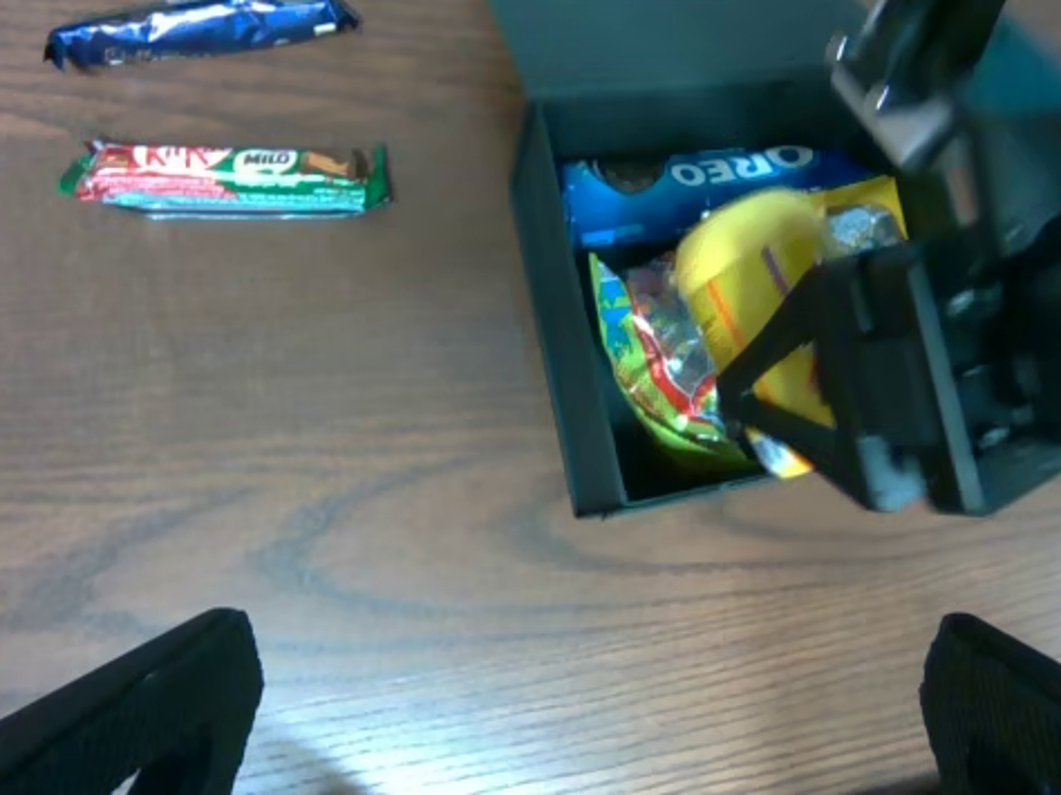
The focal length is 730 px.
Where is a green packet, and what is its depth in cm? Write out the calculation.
Location: (164, 180)
Edge pixels: (224, 215), (225, 148)
Size in the image = √((225 − 224)² + (215 − 148)²) = 67 px
Real size ≈ 3.1 cm
Depth = focal length × real size / size in the image = 730 × 3.1 / 67 = 33.8 cm
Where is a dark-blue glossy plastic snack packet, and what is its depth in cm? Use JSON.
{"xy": [209, 23], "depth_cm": 34.6}
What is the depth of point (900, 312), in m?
0.169
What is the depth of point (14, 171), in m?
0.338
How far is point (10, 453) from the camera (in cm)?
31.5
